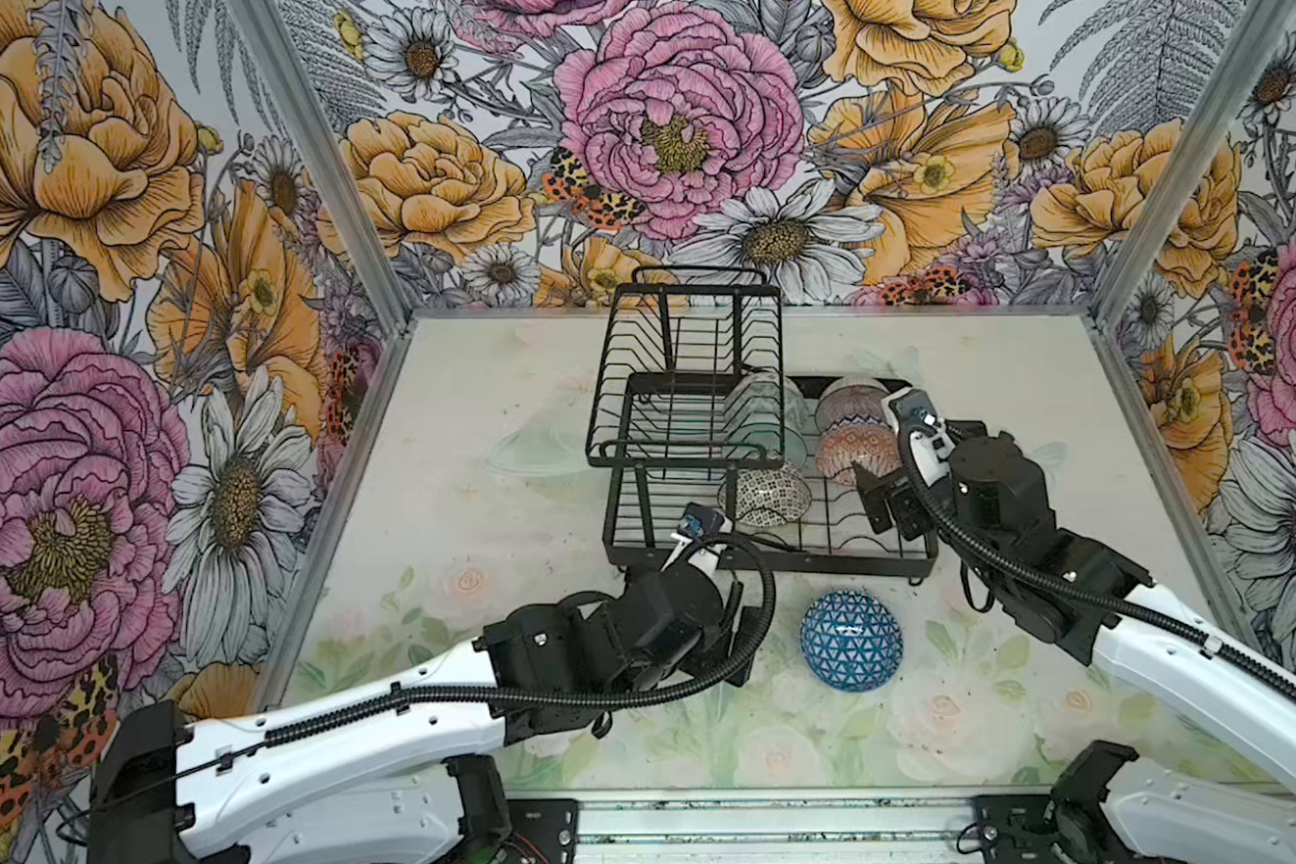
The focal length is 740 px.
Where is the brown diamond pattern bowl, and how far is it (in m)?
(774, 495), 0.991 m
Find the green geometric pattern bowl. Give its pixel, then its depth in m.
(772, 413), 0.791 m
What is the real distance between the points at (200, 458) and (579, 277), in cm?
59.3
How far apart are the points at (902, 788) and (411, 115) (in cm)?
102.4
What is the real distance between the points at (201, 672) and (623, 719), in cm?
45.9
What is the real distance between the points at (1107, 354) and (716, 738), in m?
0.89
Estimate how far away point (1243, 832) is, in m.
0.54
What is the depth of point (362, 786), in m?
0.58
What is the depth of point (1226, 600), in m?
0.98
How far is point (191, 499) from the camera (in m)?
0.79
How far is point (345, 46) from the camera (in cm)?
93.2
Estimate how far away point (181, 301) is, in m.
0.78
